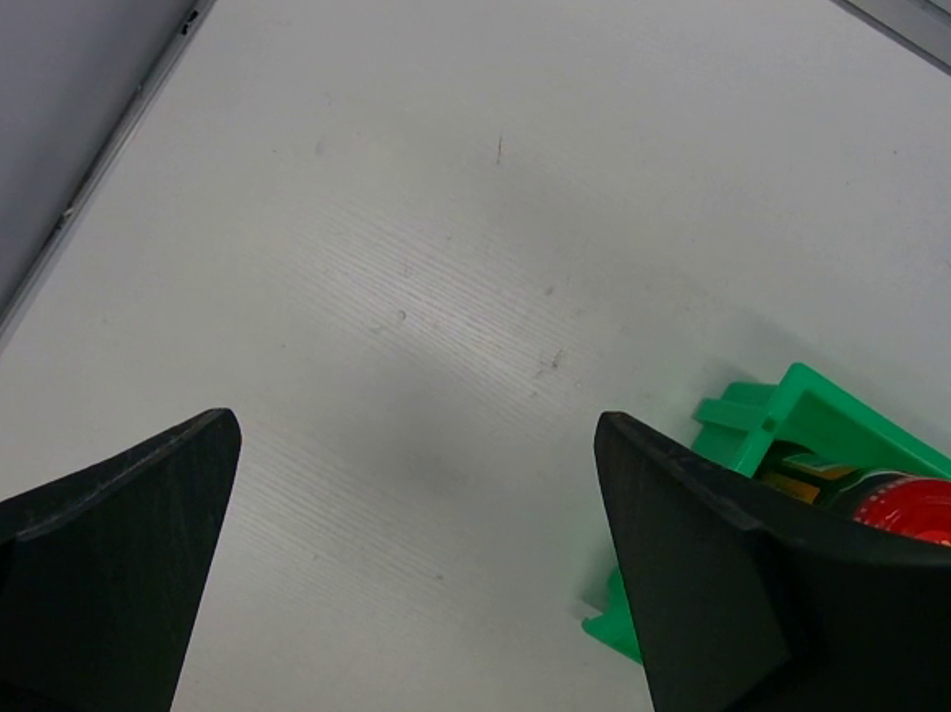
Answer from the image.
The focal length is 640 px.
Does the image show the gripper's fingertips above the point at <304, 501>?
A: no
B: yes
B

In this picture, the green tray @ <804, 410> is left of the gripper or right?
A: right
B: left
A

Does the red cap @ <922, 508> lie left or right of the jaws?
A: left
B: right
B

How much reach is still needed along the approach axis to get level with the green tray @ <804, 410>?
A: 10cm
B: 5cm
A

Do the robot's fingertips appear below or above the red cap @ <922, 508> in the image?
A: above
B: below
A

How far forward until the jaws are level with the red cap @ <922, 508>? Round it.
3cm

